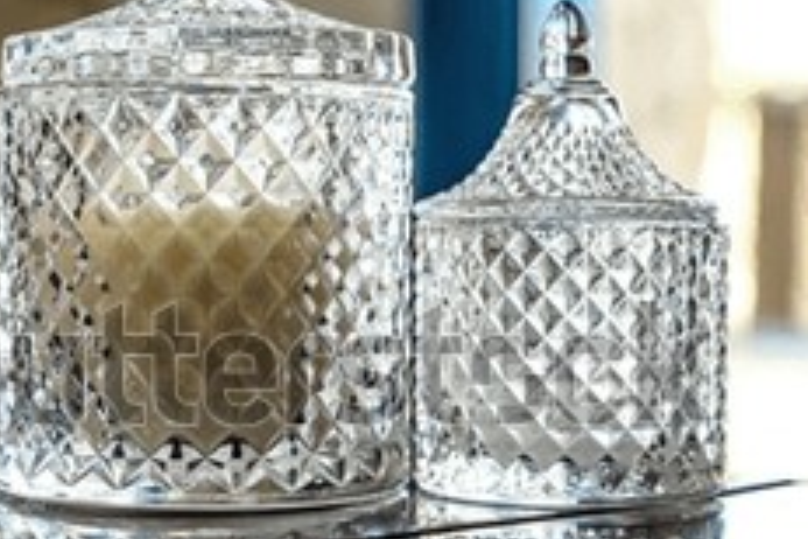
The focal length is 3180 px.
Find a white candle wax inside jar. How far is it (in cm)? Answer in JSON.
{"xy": [204, 316], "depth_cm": 64.3}
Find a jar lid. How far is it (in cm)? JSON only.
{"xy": [208, 5], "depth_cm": 67.9}
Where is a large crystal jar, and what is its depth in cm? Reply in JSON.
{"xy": [204, 236], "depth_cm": 64.8}
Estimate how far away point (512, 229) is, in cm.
67.6
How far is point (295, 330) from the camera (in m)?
0.648
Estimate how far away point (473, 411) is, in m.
0.671
